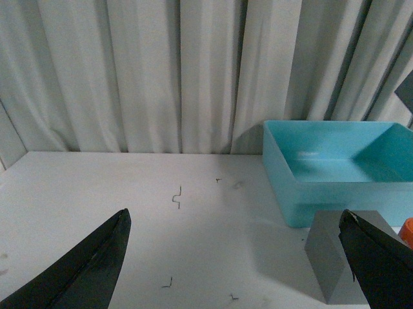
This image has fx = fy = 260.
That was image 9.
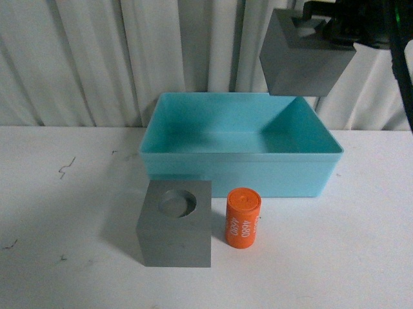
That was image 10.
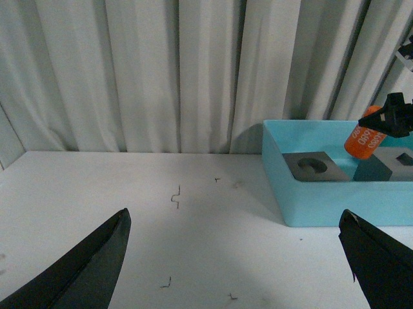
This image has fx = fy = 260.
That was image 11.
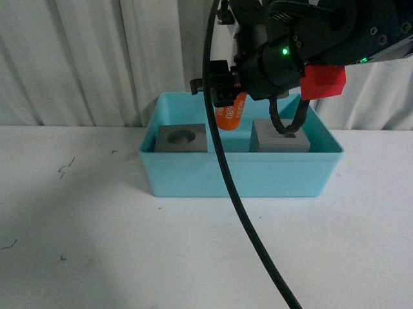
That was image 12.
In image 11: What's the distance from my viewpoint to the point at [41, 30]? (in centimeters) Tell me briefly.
Maybe 48.8 cm.
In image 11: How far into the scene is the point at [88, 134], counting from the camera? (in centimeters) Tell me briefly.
Roughly 60.4 cm from the viewpoint.
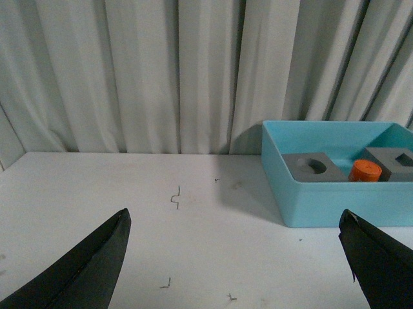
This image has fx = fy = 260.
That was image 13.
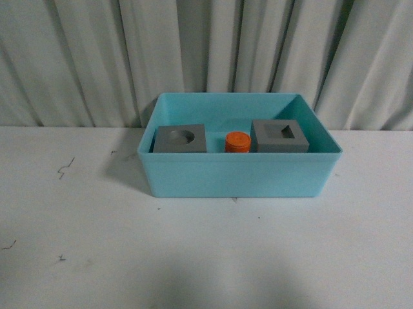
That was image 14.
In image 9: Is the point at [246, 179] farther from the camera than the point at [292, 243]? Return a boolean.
True
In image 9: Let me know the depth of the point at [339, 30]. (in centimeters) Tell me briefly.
Estimated at 48.4 cm.
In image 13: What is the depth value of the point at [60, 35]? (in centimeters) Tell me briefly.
About 47.7 cm.
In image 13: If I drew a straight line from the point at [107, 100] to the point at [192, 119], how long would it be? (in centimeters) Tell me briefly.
Around 19.4 cm, point to point.
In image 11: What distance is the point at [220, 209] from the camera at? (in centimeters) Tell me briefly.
Its depth is about 48.0 cm.
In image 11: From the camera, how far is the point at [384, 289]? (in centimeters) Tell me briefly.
I'd say 7.9 cm.
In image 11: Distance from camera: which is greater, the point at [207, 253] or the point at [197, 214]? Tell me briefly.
That's the point at [197, 214].
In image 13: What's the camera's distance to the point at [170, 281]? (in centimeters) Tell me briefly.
35.9 cm or so.
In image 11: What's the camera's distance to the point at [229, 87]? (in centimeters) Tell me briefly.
Its depth is about 54.5 cm.
